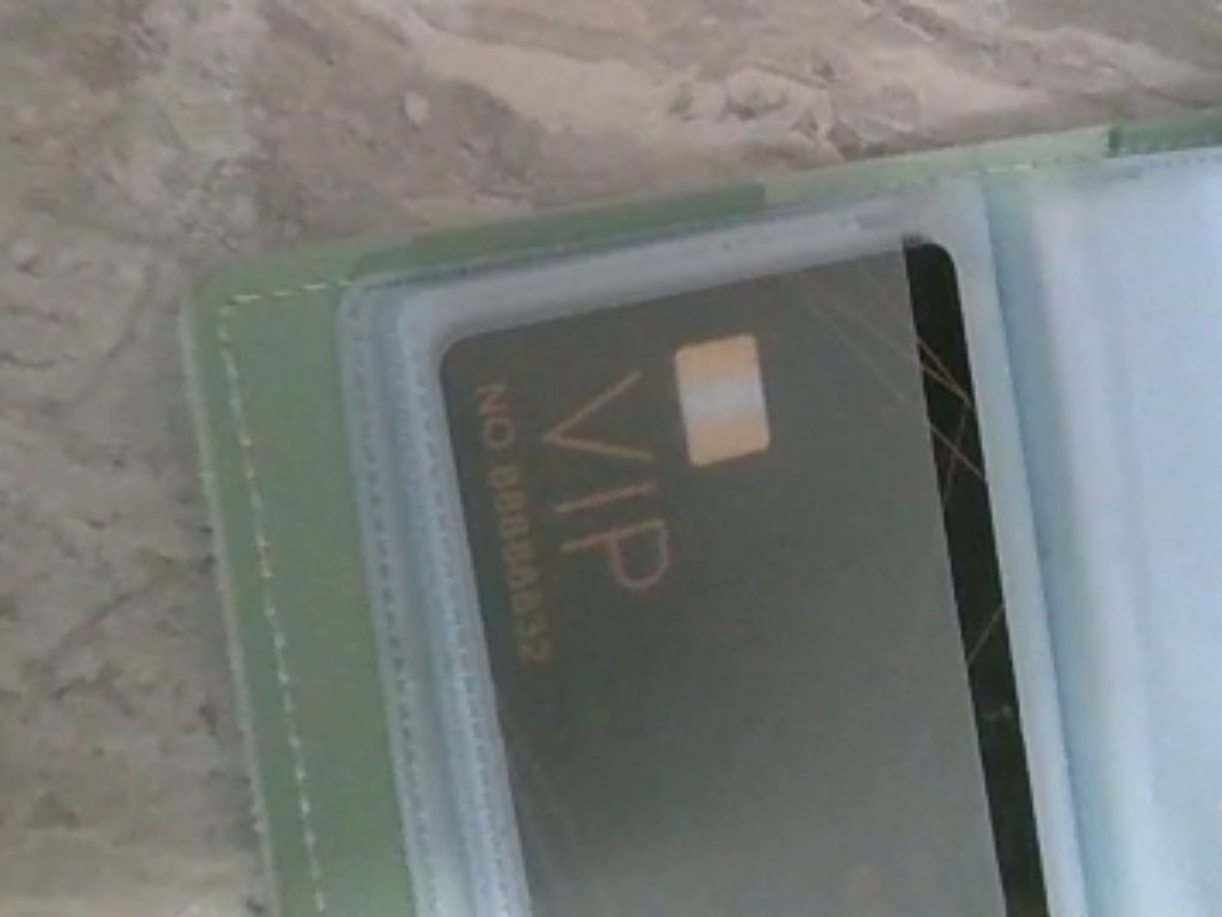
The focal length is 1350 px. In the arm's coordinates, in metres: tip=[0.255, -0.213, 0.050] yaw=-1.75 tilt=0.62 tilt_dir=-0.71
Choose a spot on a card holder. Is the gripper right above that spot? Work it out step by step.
Card holder: at (286, 571)
Spot straight below the gripper: (454, 682)
Gap right in the image ≈ -0.013 m
Gap up in the image ≈ 0.009 m
Image right, in the arm's axes = (cos(yaw), sin(yaw)) = (cos(-1.75), sin(-1.75)) = (-0.178, -0.984)
Image up, in the arm's axes = (-sin(yaw), cos(yaw)) = (0.984, -0.178)
Move = gap right × image right + gap up × image up = -0.013 × (-0.178, -0.984) + 0.009 × (0.984, -0.178) = (0.011, 0.011) m
Target = tip + move = (0.255, -0.213) + (0.011, 0.011) = (0.266, -0.202) m
Distance to move = √(0.011² + 0.011²) = 0.016 m
Lined up (within 0.02 m)? 0.016 < 0.02, so yes
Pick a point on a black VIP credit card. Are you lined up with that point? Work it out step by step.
Black VIP credit card: at (750, 705)
Spot straight below the gripper: (454, 682)
Gap right in the image ≈ 0.028 m
Gap up in the image ≈ -0.004 m
Image right, in the arm's axes = (cos(yaw), sin(yaw)) = (cos(-1.75), sin(-1.75)) = (-0.178, -0.984)
Image up, in the arm's axes = (-sin(yaw), cos(yaw)) = (0.984, -0.178)
Move = gap right × image right + gap up × image up = 0.028 × (-0.178, -0.984) + (-0.004) × (0.984, -0.178) = (-0.009, -0.027) m
Target = tip + move = (0.255, -0.213) + (-0.009, -0.027) = (0.246, -0.240) m
Distance to move = √((-0.009)² + (-0.027)²) = 0.028 m
Lined up (within 0.02 m)? 0.028 ≥ 0.02, so no
